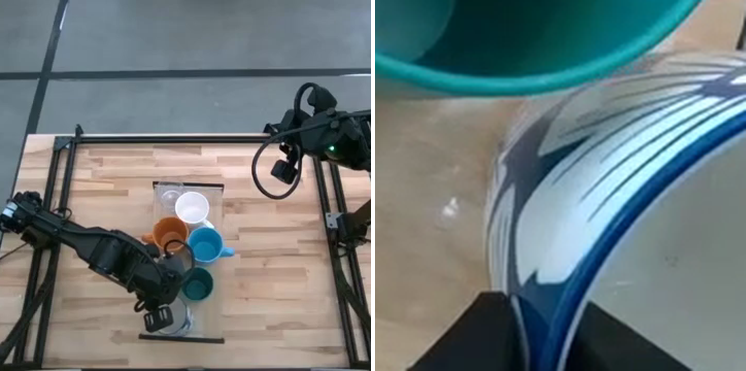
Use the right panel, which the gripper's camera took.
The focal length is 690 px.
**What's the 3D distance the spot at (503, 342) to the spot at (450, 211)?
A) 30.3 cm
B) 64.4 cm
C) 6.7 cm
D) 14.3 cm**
D

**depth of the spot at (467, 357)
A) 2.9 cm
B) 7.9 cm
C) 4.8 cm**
B

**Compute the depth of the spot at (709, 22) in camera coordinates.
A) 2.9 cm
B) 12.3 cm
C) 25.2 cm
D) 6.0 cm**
C

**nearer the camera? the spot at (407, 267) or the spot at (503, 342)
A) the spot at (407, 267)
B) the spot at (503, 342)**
B

